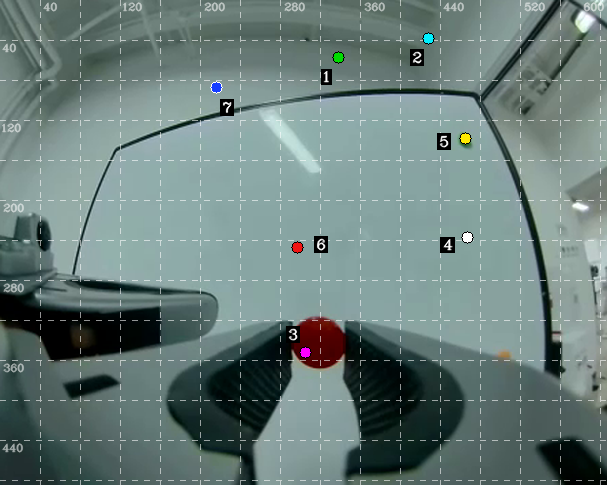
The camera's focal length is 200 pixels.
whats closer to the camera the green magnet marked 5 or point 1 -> The green magnet marked 5
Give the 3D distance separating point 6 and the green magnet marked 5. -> Around 38.9 cm
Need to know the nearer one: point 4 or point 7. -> Point 4
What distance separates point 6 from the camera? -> Around 33.4 cm
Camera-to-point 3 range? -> Around 10.7 cm
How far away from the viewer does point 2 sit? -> Around 109.6 cm
